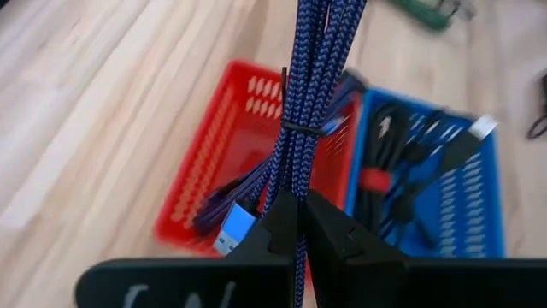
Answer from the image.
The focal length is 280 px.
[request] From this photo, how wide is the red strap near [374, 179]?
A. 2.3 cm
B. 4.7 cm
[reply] A
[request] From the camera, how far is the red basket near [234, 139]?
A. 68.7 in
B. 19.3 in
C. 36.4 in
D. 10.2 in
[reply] D
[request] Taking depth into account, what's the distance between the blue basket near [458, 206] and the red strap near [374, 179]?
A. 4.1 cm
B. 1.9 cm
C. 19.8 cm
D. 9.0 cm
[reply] D
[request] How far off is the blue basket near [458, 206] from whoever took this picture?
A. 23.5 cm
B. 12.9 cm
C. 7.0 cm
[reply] A
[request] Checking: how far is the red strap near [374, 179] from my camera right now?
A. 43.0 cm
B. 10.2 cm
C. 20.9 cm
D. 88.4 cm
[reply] C
